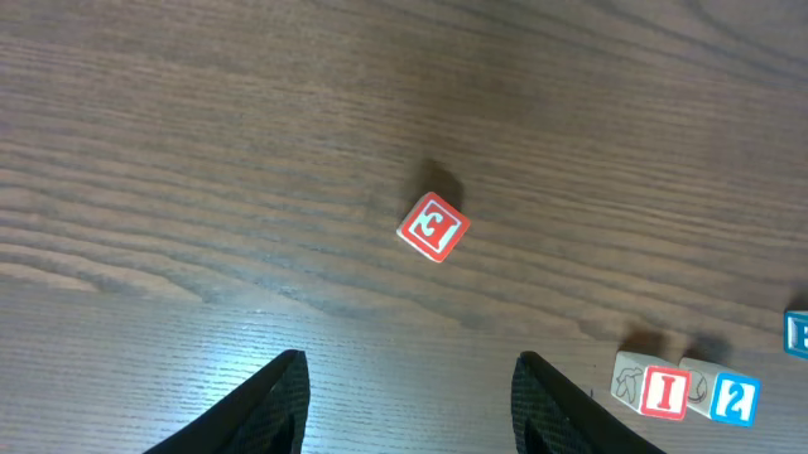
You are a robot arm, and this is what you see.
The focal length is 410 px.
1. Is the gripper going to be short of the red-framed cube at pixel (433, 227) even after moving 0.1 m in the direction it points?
yes
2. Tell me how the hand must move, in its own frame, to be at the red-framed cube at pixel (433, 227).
right by 0.015 m, down by 0.029 m, forward by 0.136 m
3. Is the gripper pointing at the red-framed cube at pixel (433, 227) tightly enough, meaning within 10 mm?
no
